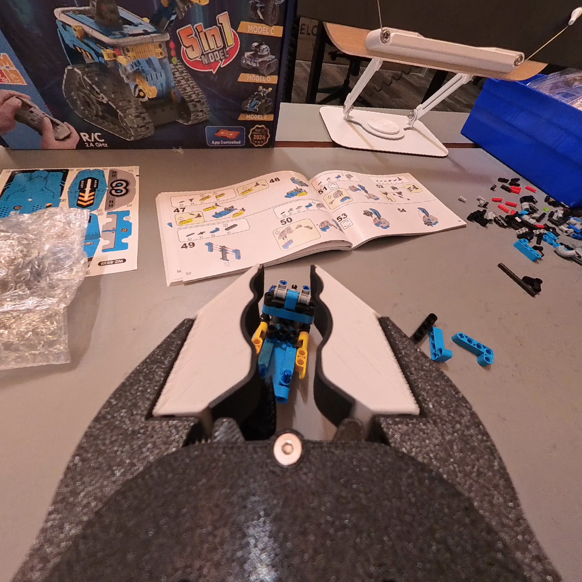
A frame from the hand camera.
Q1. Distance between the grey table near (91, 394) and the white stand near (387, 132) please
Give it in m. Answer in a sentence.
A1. The distance separating the grey table near (91, 394) and the white stand near (387, 132) is roughly 0.551 meters.

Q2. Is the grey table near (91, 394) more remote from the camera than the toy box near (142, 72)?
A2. no

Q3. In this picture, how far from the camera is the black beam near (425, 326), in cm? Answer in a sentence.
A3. The range from the camera to the black beam near (425, 326) is 21.6 centimeters.

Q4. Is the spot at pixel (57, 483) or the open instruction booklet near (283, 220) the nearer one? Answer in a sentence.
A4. Of the two, the spot at pixel (57, 483) and the open instruction booklet near (283, 220), the one nearest the camera is the spot at pixel (57, 483).

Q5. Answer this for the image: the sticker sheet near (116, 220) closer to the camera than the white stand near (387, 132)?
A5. yes

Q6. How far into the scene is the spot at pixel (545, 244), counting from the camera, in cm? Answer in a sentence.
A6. The range from the camera to the spot at pixel (545, 244) is 32.7 centimeters.

